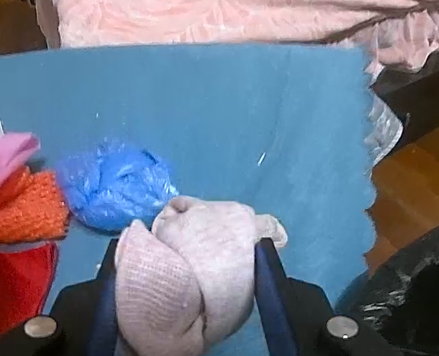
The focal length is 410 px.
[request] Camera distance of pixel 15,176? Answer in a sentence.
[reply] It's 27.8 cm away.
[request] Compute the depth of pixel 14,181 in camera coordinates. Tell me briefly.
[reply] Roughly 27.7 cm.
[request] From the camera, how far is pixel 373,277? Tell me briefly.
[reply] 20.5 cm or so.
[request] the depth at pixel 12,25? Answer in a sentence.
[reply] I'd say 214.5 cm.
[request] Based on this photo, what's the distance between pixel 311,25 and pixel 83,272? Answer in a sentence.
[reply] My estimate is 57.3 cm.
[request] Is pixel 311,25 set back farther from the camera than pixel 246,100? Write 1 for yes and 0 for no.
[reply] 1
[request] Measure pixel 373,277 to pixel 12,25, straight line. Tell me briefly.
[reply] Roughly 255.2 cm.
